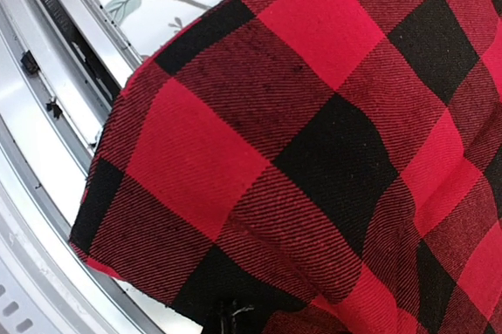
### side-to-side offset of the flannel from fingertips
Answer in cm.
right 1.8 centimeters

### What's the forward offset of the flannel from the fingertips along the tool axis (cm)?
0.7 centimeters

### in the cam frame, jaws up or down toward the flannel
up

